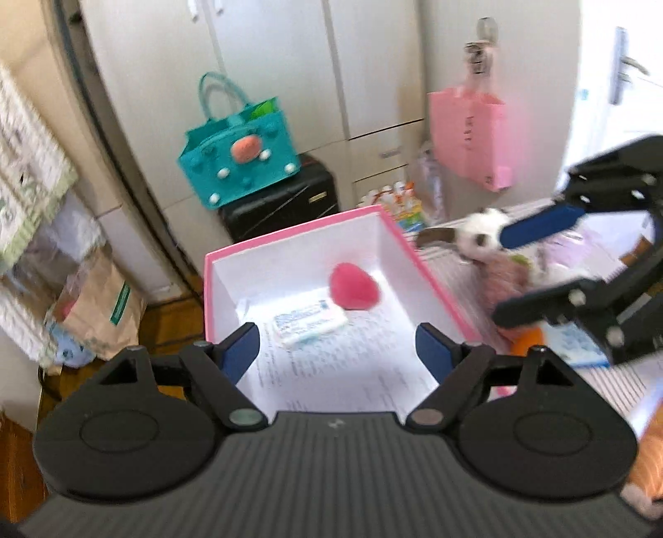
Q1. Looking at this photo, would you say the spot at pixel (237, 157) is nearer to the camera than the spot at pixel (361, 139)?
A1. Yes

Q2. Looking at this photo, would you say the spot at pixel (546, 265) is nearer to the camera than the spot at pixel (403, 18)?
A2. Yes

Q3. Looking at this photo, would you say the spot at pixel (373, 234) is nearer to the camera than the spot at pixel (410, 54)?
A3. Yes

Q4. What's the range from the camera to the spot at pixel (72, 186) in inches? Number only.
A4. 31.5

